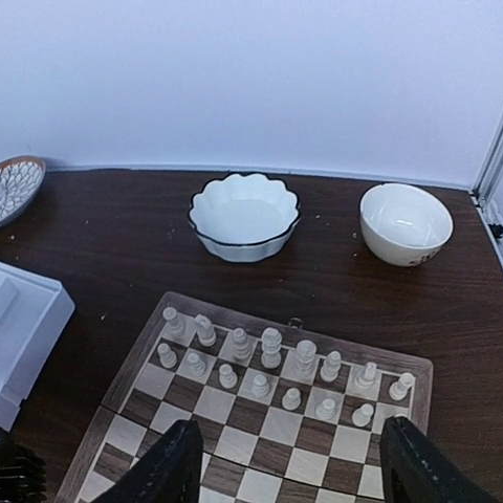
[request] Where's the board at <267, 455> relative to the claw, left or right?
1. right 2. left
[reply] 2.
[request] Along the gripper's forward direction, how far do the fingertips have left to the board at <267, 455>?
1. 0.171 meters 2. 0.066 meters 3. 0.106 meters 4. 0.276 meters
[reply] 3.
